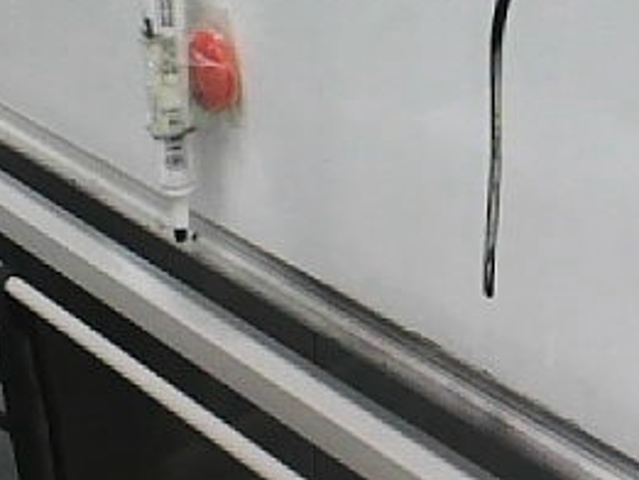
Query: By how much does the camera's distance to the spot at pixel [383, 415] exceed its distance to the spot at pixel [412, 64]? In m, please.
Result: 0.079 meters
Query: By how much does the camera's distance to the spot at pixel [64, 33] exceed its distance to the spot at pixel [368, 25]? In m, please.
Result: 0.146 meters
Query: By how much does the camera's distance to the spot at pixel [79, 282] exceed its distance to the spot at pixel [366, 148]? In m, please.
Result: 0.185 meters
